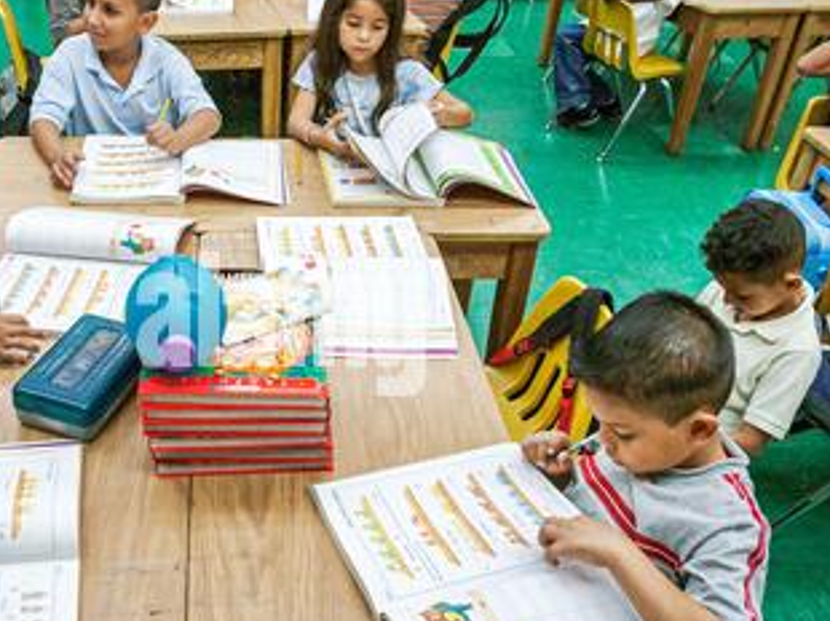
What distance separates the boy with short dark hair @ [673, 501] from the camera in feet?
4.6
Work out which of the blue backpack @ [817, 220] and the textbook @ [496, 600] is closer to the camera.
textbook
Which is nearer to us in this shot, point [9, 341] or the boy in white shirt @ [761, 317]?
point [9, 341]
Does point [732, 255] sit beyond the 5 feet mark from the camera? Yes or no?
yes
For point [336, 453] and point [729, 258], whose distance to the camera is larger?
point [729, 258]
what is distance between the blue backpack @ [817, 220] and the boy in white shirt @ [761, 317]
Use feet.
2.0
